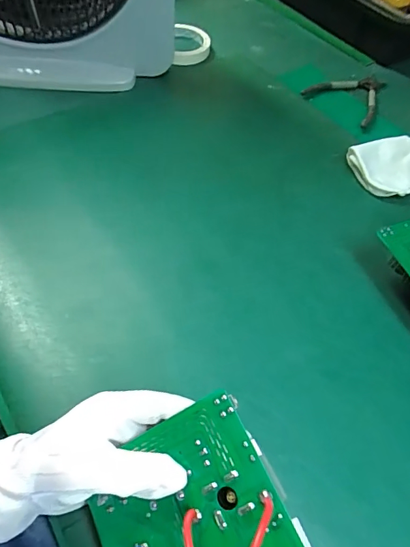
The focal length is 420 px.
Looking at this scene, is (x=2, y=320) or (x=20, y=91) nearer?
(x=2, y=320)

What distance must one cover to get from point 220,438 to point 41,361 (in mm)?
185

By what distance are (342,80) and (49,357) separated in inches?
22.94

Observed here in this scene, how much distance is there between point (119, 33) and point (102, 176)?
214 mm

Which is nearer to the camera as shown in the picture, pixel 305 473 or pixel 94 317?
pixel 305 473

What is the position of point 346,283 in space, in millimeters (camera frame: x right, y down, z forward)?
(148, 11, 440)

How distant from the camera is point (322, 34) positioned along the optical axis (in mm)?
749

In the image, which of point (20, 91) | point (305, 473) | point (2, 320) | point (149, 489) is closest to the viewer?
point (149, 489)

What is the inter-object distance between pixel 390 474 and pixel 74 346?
0.914ft

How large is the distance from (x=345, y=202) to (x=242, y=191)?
0.12 meters

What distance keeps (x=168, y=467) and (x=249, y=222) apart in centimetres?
30.1

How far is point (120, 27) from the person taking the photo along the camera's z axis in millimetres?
547

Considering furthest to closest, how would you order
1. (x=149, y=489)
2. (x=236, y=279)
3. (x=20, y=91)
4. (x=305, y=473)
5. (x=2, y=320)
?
(x=20, y=91) > (x=236, y=279) > (x=2, y=320) > (x=305, y=473) > (x=149, y=489)

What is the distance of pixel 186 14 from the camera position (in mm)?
711

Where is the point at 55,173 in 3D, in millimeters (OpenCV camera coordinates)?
(-174, -116, 489)

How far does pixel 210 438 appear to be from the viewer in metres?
0.25

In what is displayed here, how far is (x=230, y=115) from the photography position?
579 mm

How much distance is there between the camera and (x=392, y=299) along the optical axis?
1.405 ft

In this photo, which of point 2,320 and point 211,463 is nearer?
point 211,463

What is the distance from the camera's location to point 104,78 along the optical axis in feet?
1.91

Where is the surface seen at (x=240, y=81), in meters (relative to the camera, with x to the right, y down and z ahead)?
(0.053, -0.287, 0.633)

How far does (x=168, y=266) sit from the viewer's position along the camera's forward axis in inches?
16.88

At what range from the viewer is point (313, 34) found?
0.75 m
